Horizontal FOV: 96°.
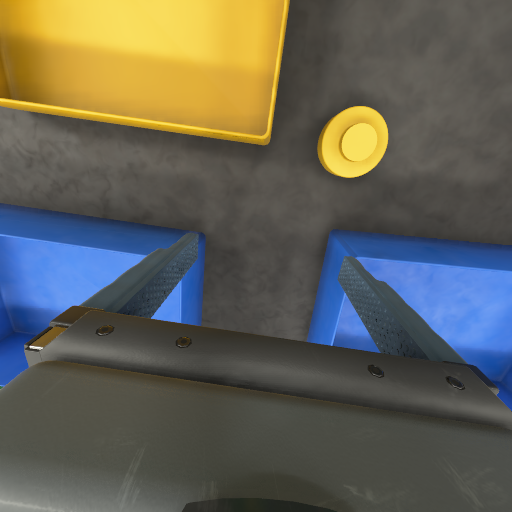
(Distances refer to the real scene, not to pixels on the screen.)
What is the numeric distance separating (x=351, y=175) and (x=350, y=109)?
0.09 m

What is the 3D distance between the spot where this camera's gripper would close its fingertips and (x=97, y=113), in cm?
27.2

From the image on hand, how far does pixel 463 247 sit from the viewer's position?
394 mm

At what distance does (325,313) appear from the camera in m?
0.42

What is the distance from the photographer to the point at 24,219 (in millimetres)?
396

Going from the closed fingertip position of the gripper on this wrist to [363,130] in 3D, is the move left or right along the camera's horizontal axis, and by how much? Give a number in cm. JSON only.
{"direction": "right", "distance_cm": 14.2}

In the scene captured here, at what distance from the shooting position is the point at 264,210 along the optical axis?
43.9 centimetres

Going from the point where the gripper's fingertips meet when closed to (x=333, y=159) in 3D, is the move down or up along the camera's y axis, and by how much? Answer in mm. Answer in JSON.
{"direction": "up", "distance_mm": 153}

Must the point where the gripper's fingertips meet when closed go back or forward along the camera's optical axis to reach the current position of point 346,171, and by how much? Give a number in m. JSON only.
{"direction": "forward", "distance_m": 0.162}

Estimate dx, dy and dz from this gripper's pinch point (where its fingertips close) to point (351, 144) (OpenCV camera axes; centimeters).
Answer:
(12.8, -16.5, 13.1)

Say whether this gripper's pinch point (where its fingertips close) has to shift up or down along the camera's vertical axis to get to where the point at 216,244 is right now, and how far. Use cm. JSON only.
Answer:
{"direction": "up", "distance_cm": 2.4}

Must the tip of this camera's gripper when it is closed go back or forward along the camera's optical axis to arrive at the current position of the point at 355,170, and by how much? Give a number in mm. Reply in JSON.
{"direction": "forward", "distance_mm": 160}

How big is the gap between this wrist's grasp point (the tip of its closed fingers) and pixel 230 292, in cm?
32.3

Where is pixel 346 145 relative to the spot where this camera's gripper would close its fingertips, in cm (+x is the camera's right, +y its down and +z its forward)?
(12.1, -16.3, 13.2)

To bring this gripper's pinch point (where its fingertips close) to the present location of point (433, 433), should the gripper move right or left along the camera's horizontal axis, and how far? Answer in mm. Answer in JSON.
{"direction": "right", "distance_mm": 29}

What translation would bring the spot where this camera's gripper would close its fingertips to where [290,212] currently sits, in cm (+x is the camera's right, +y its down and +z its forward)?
(5.3, -8.3, 22.9)

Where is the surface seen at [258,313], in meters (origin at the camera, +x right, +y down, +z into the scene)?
(0.006, 0.132, 0.530)

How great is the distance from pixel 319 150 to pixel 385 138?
9.7 centimetres

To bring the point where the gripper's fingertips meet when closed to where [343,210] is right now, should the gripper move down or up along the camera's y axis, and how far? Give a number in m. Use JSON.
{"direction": "up", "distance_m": 0.086}
